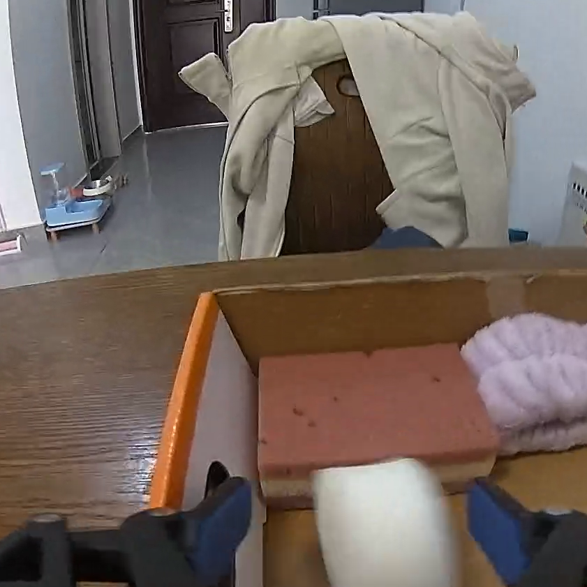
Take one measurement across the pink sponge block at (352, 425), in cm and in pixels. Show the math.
Actual size ≈ 9.7 cm
Edge pixels: (257, 433), (487, 414)
Size in pixels = √((487 − 257)² + (433 − 414)²) = 231 px
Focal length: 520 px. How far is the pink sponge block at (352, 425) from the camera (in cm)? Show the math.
Depth = focal length × actual size / size in pixels = 520 × 9.7 / 231 = 21.8 cm
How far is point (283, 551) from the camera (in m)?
0.198
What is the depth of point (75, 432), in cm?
24.8
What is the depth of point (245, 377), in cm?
23.8
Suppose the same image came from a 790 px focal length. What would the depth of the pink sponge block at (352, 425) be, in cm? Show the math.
Depth = focal length × actual size / size in pixels = 790 × 9.7 / 231 = 33.2 cm
